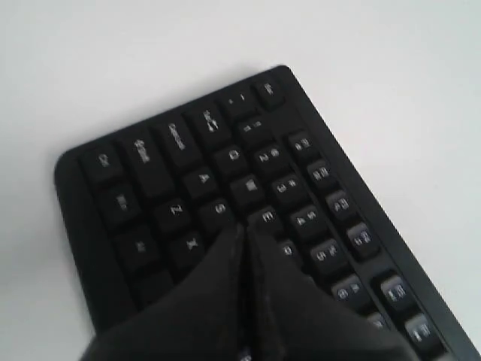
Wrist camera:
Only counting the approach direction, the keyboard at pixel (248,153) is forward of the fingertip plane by 8 centimetres.
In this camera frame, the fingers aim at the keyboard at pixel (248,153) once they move up.
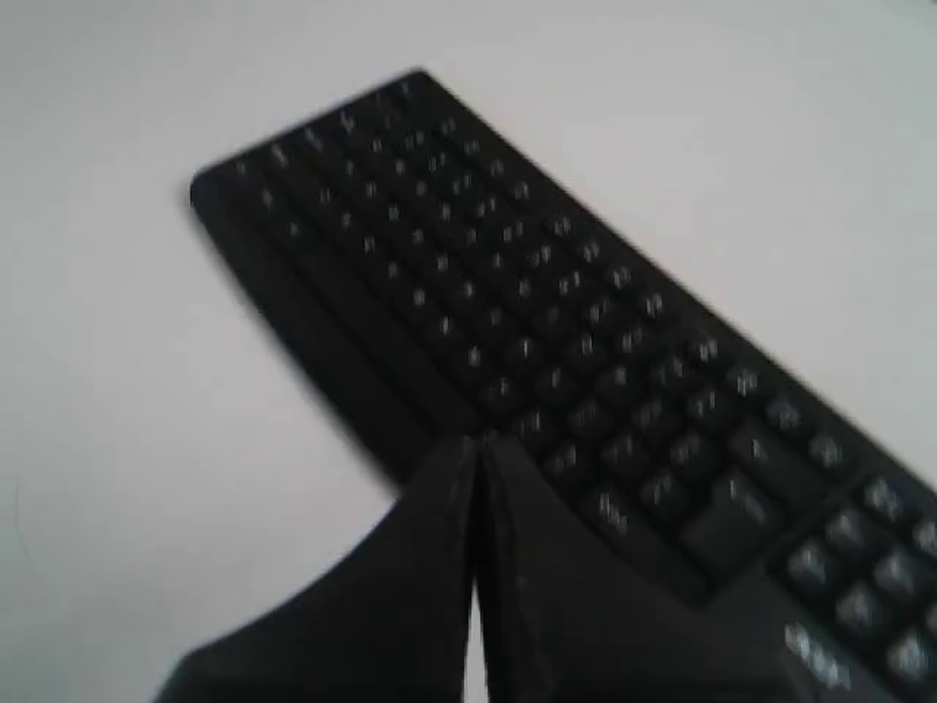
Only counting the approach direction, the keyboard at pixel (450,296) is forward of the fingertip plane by 18 centimetres.
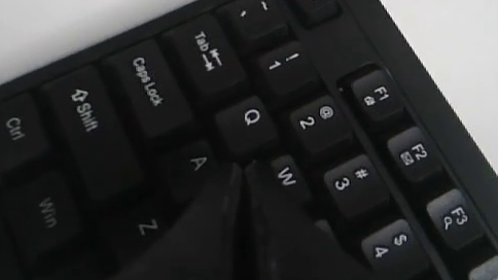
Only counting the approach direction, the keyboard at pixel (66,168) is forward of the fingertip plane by 2 centimetres.
